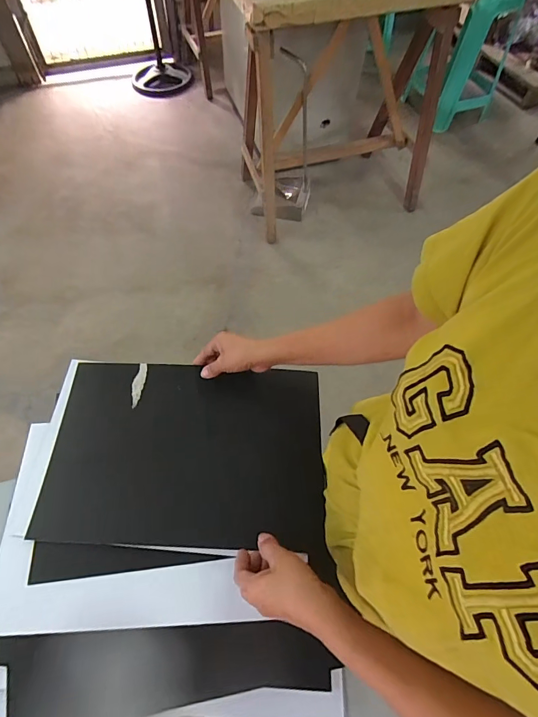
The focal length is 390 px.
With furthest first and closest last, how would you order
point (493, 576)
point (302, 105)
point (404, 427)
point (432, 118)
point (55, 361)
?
point (432, 118) > point (302, 105) > point (55, 361) > point (404, 427) > point (493, 576)

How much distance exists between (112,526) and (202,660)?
190 millimetres

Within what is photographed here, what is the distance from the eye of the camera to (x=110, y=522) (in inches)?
20.58

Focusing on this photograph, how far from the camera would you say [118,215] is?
1855mm

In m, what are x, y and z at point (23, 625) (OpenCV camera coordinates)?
(-0.284, 0.308, 0.454)

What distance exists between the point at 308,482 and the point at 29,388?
1.28 meters

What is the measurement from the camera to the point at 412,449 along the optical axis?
0.29 m

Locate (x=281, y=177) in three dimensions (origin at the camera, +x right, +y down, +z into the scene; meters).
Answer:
(0.065, -0.977, 2.096)

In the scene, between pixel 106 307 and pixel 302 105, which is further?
pixel 302 105

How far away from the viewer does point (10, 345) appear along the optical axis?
4.938ft

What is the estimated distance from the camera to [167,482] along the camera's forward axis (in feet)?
1.86

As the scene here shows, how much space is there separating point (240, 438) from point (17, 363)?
127.4 centimetres

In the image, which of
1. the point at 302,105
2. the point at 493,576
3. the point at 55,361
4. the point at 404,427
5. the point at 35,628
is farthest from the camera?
the point at 302,105

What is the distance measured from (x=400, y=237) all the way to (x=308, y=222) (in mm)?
486

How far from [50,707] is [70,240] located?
1.74 metres

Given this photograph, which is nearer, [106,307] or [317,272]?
[106,307]

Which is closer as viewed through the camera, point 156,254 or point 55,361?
point 55,361

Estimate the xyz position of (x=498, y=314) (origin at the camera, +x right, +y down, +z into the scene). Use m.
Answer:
(0.143, -0.028, 0.253)

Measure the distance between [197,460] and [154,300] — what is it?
1161 millimetres

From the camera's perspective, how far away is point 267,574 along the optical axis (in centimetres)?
41.4

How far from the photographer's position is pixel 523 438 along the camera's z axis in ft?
0.76

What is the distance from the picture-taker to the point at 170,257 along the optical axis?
1.78m

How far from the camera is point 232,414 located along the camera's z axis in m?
0.61
